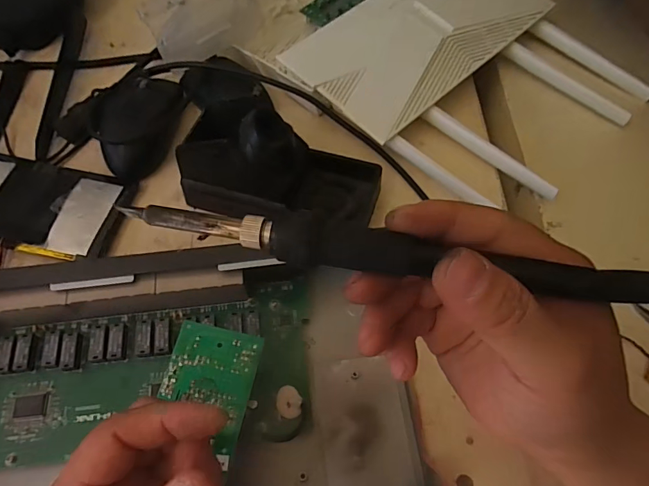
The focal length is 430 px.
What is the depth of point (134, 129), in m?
0.348
